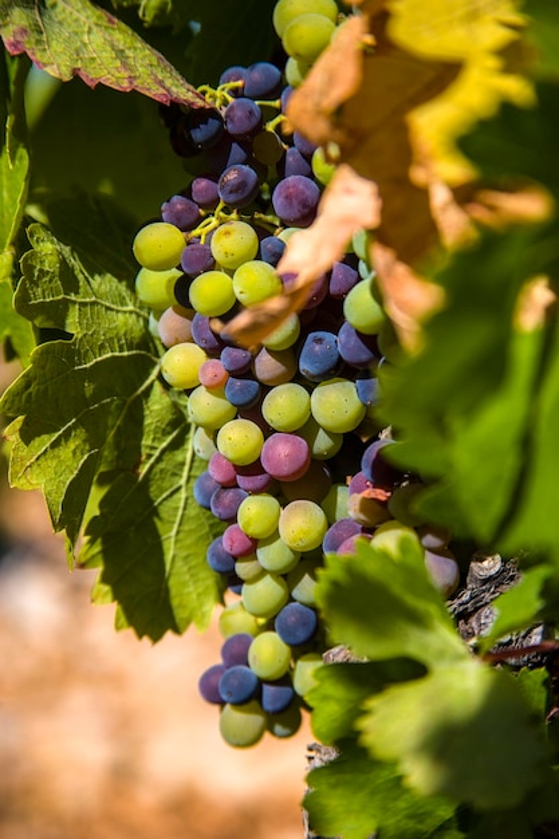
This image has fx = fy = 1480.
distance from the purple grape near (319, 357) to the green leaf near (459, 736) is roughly 5.6 inches
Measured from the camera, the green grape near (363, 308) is 17.2 inches away.
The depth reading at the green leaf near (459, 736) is 14.3 inches.
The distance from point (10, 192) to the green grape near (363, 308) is 5.7 inches.
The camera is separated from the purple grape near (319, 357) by 18.2 inches.
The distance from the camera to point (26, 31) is 18.7 inches.
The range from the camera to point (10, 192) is 20.0 inches.
